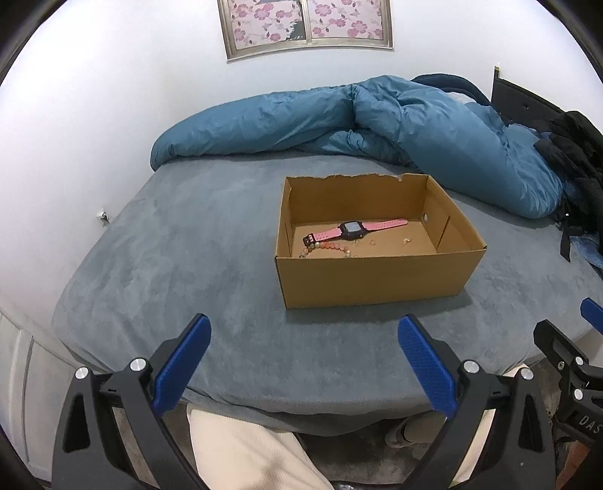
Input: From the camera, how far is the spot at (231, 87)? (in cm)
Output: Around 155.0 centimeters.
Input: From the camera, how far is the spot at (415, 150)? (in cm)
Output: Around 53.3 centimeters.
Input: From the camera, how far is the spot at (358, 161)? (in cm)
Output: Around 71.8 centimeters.
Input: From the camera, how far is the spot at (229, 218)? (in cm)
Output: Around 52.6 centimeters.
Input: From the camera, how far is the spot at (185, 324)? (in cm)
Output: Around 32.2 centimeters.
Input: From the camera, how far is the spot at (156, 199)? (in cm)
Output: Around 63.0 centimeters.
